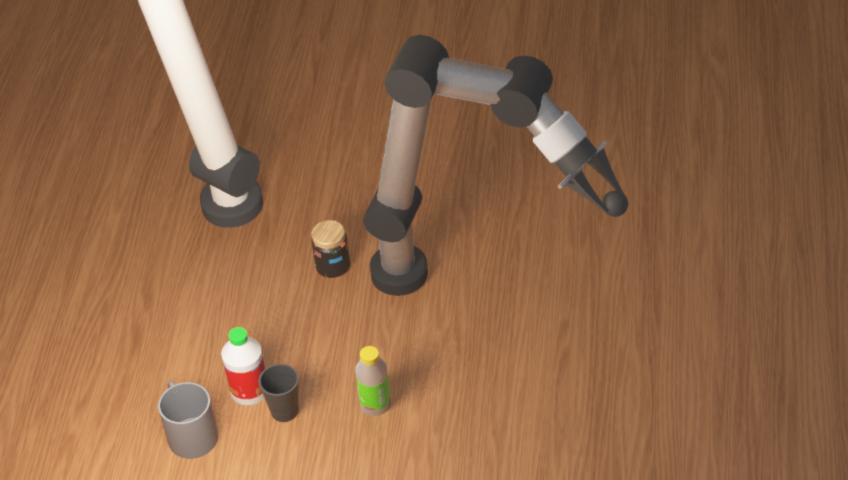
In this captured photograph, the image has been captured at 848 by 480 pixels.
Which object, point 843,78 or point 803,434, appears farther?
point 843,78

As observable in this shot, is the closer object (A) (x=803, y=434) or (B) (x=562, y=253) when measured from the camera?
(A) (x=803, y=434)

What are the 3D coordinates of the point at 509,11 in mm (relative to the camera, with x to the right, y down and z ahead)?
(179, -478, 3529)

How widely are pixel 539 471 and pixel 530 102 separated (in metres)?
0.60

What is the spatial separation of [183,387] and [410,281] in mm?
458

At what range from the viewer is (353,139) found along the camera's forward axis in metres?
3.29

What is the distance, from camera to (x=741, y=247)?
3.05m

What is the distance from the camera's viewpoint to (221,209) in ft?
10.29

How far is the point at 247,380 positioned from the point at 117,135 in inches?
29.52

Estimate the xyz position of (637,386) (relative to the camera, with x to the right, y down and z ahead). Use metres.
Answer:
(0.360, 0.247, 2.848)

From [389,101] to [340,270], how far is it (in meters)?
0.47

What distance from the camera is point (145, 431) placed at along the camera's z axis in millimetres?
2841

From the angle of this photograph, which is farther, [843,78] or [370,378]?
[843,78]

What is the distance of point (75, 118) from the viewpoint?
11.086 feet

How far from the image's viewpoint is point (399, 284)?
2.99 m

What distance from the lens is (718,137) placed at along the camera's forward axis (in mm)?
3241

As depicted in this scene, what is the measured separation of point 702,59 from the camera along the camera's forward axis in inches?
133.65
